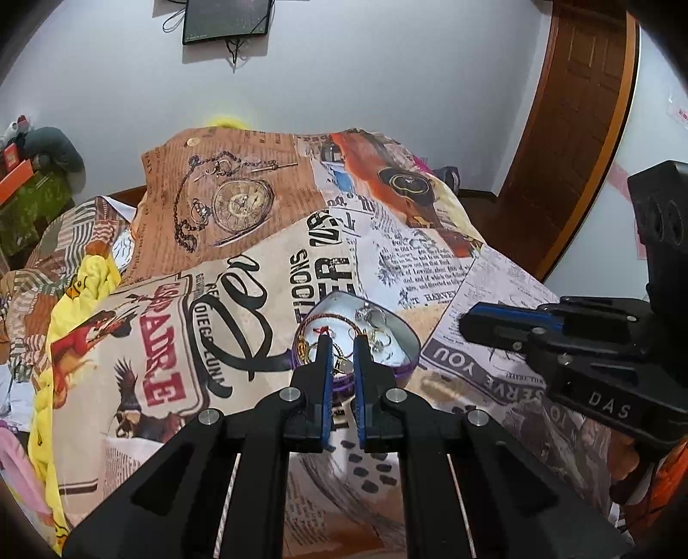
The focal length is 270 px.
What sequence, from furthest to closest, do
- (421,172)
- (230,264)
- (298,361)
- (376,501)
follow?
(421,172), (230,264), (298,361), (376,501)

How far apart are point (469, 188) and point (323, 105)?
53.77 inches

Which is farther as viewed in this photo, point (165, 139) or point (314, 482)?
point (165, 139)

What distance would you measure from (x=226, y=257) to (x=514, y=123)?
224.0cm

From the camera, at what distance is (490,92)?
1.28m

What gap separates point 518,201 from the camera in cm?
172.1

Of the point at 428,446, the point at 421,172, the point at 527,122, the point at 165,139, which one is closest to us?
the point at 428,446

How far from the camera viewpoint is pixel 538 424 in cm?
14.8

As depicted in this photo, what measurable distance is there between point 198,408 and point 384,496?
15.8cm

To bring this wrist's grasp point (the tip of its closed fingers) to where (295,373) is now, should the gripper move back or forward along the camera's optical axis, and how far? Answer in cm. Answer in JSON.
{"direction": "back", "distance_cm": 3.7}

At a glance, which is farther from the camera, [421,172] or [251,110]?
[251,110]

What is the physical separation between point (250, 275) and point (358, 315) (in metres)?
0.14

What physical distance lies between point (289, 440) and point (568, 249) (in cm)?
136.6

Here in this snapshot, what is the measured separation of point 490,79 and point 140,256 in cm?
205.5

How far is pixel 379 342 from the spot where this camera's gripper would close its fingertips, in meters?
0.09

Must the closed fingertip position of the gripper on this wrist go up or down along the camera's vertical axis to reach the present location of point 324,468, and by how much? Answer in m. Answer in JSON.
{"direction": "down", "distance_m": 0.093}

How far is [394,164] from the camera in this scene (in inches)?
26.62

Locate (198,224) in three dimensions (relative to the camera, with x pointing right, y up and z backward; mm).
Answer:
(-270, 98, -432)

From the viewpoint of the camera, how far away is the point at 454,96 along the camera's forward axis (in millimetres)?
1272

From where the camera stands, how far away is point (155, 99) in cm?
80.2

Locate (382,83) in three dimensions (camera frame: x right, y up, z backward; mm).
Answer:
(209, 1046, -1142)

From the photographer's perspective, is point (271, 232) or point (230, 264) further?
point (271, 232)

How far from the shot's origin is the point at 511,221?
1.82m

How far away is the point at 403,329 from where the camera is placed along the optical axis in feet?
0.71

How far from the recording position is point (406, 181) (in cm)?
65.0

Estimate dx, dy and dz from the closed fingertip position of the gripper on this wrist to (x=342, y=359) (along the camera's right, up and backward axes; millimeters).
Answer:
(-1, -28, -64)

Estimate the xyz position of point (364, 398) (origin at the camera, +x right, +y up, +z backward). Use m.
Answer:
(0.007, -0.040, -0.080)
